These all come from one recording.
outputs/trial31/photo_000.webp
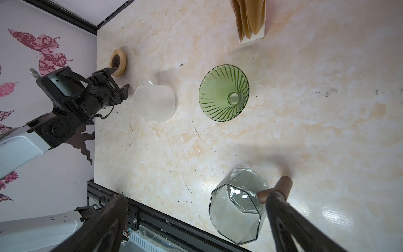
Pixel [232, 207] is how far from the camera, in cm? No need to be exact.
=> About 22 centimetres.
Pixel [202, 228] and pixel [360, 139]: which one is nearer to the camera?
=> Pixel [360, 139].
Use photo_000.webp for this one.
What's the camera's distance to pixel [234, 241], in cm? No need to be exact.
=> About 22 centimetres.
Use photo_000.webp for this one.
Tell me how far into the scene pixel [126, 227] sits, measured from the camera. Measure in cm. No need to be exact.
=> About 50 centimetres.
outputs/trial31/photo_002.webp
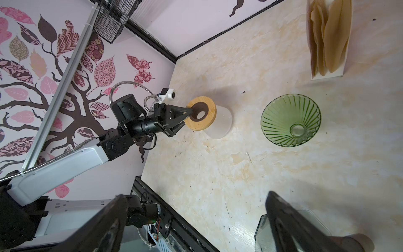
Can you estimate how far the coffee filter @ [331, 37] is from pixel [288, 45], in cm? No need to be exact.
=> About 14 centimetres.
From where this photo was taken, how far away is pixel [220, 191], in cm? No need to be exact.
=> About 40 centimetres.
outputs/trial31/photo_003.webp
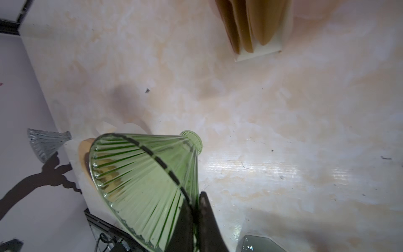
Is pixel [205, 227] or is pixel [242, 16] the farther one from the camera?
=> Pixel [242, 16].
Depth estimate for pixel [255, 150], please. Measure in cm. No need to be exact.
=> About 20 centimetres.
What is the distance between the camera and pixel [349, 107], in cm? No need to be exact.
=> About 14 centimetres.
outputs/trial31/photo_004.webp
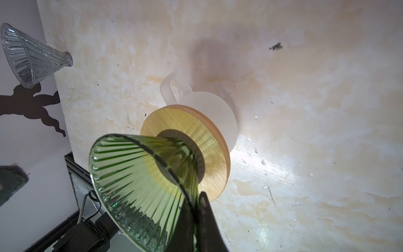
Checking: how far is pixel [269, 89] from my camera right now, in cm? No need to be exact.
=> About 17 centimetres.
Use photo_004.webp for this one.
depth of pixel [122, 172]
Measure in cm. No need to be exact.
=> About 12 centimetres.
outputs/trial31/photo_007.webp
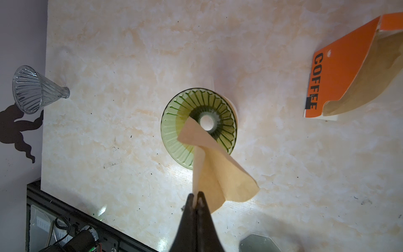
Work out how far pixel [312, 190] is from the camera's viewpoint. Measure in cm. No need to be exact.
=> About 28 centimetres.
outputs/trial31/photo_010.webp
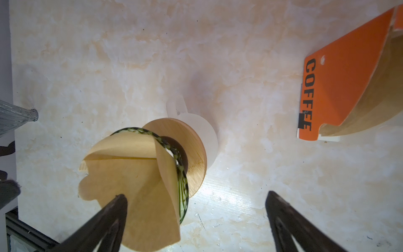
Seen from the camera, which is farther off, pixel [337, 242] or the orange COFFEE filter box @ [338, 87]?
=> Pixel [337, 242].
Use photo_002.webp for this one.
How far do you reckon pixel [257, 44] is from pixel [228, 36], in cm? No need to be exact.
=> About 18 centimetres.
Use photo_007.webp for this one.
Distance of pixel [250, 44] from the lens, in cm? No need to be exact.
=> About 28 centimetres.
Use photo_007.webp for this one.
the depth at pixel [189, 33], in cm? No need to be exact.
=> About 31 centimetres.
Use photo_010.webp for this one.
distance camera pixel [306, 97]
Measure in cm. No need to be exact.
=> About 20 centimetres.
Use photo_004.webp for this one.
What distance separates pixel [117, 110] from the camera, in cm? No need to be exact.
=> About 32 centimetres.
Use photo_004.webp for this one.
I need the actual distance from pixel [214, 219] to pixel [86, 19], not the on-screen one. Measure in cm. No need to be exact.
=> About 39 centimetres.
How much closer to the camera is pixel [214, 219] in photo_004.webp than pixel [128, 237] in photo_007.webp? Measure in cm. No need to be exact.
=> 34 centimetres.
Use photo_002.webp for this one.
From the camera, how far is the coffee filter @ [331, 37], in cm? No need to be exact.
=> About 26 centimetres.
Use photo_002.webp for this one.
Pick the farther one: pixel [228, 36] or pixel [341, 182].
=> Pixel [228, 36].
